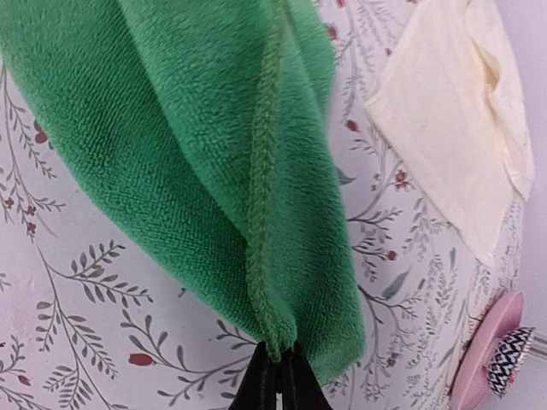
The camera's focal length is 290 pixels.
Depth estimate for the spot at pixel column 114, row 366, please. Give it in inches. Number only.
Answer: 4
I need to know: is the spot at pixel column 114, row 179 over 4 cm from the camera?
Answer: Yes
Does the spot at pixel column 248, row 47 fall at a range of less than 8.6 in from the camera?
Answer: Yes
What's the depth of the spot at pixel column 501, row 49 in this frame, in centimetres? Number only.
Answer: 22
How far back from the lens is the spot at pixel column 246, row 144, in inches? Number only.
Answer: 4
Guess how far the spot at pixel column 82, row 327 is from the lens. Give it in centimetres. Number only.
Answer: 9
